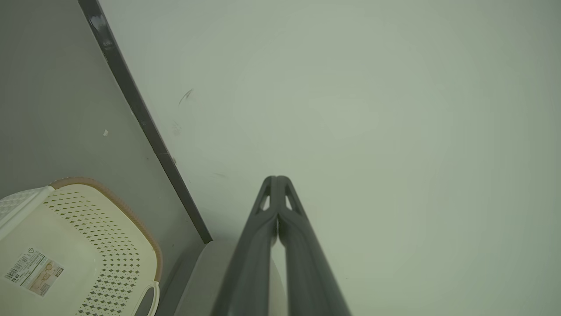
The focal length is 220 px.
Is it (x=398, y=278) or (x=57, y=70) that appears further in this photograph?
(x=398, y=278)

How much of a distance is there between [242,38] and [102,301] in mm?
605

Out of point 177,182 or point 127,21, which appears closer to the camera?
point 127,21

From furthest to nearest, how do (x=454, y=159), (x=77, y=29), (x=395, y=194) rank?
(x=395, y=194) → (x=454, y=159) → (x=77, y=29)

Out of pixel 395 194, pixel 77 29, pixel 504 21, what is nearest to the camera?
pixel 504 21

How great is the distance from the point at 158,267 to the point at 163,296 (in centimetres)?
25.0

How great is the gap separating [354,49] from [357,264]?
784 millimetres

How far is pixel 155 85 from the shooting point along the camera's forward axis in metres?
0.53

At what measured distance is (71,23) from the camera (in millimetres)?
414

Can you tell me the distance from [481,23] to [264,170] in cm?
58.6

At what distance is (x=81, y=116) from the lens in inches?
16.95

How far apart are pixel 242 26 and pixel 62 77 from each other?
376 millimetres

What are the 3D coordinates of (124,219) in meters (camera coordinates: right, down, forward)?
(-0.279, 0.123, 0.370)

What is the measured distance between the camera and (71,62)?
41.4 centimetres

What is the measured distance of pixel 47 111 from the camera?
0.37m

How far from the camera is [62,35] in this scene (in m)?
0.40

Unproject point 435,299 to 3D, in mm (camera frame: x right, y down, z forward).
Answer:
(699, 667, 898)

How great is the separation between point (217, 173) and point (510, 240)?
999 millimetres

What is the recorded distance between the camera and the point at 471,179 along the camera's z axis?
0.56 m

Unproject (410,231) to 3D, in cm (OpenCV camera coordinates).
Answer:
(43.4, 26.7, 69.2)

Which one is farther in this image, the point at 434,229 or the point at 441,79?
the point at 434,229

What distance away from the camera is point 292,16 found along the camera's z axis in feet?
1.38

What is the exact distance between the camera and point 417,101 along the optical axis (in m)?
0.47
